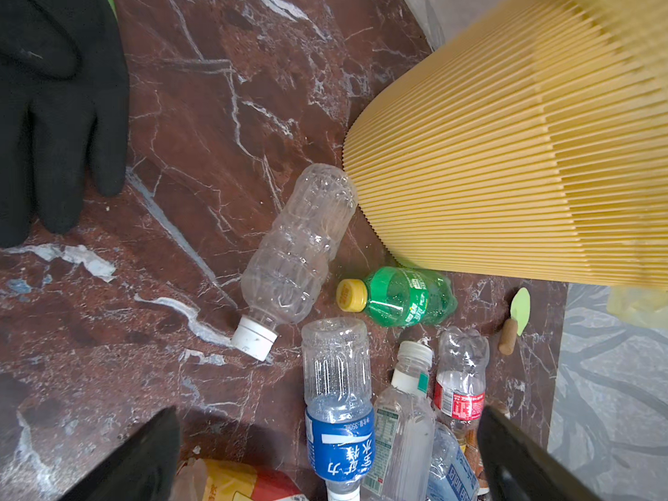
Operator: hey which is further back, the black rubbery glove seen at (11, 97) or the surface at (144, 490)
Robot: The black rubbery glove seen at (11, 97)
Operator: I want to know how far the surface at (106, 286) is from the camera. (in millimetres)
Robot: About 211 mm
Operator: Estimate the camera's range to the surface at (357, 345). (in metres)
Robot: About 0.270 m
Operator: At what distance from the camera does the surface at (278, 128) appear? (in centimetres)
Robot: About 30.1 cm
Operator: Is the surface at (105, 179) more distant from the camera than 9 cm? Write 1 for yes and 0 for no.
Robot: 1
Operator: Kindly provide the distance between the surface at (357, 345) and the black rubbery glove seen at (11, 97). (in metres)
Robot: About 0.278 m
